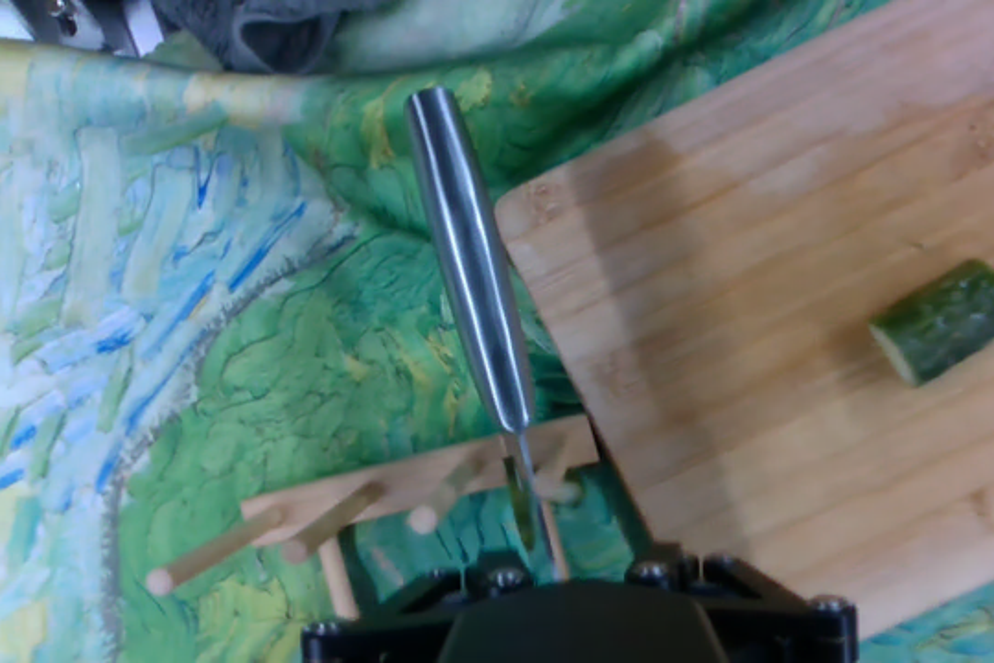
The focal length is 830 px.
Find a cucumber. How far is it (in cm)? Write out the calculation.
Pixel: (945, 321)
Edges: (925, 286), (969, 356)
Size in pixels = sqrt((969 - 925)^2 + (356 - 286)^2) = 83 px
True size: about 3.3 cm
Distance = focal length * true size / size in pixels = 830 * 3.3 / 83 = 33.0 cm
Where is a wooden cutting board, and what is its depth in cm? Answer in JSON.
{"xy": [945, 139], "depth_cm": 34.6}
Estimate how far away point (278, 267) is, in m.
0.37
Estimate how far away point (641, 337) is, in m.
0.35
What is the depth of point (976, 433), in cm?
35.2
